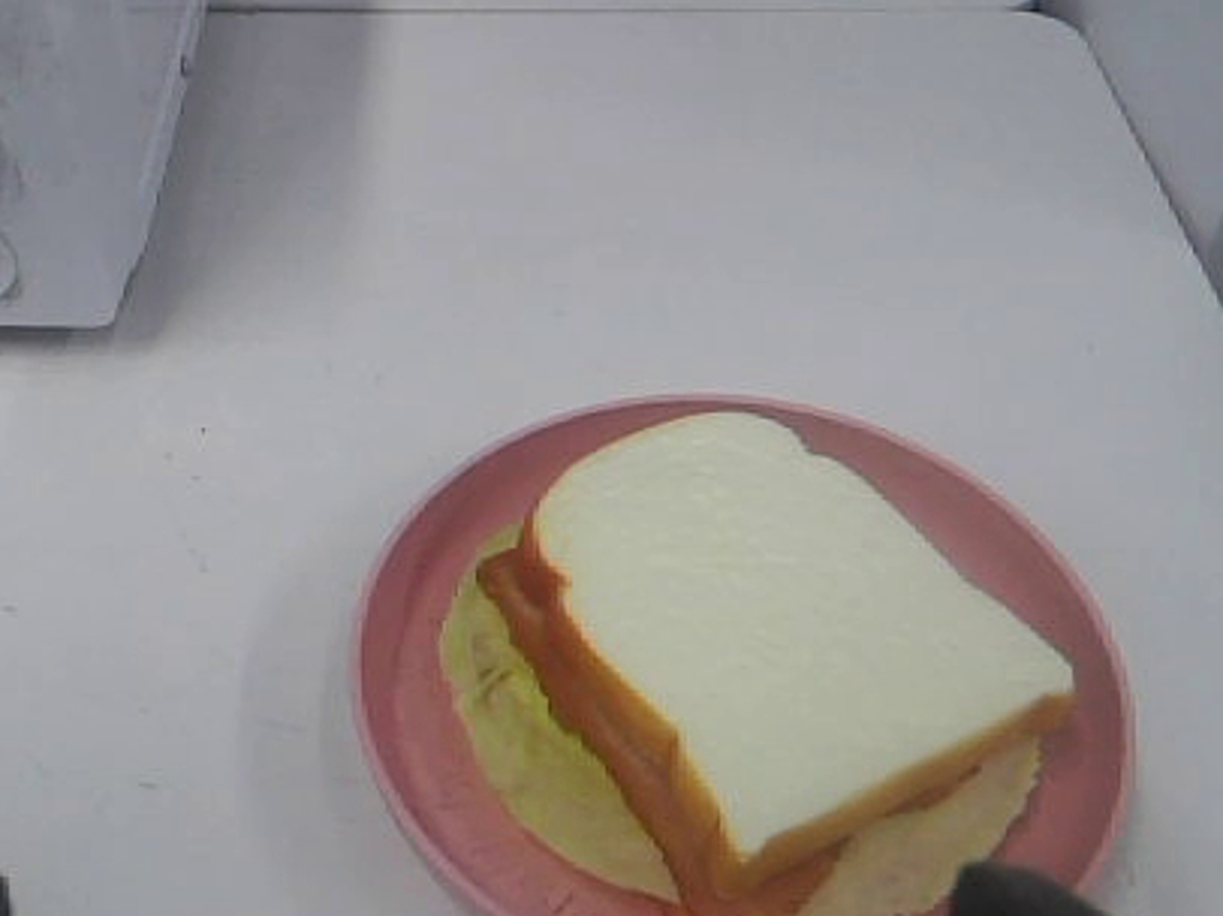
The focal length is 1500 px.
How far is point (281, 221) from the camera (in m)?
0.589
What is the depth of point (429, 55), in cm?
66.8
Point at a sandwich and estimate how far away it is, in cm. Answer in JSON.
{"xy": [799, 703], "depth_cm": 37.1}
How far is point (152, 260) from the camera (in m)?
0.572
